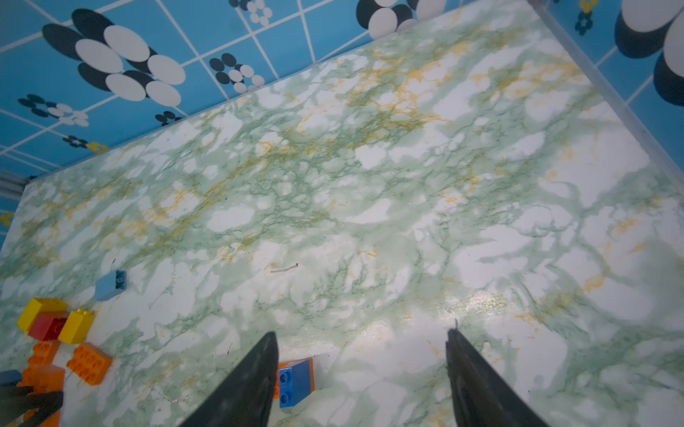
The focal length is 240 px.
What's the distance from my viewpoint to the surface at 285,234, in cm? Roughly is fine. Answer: 34 cm
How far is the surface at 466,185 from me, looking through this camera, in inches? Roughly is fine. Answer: 12 in
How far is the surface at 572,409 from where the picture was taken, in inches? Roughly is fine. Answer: 9 in
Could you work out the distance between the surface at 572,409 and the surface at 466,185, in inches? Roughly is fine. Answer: 9 in
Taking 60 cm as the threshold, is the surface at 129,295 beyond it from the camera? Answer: no
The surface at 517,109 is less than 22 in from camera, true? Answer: yes
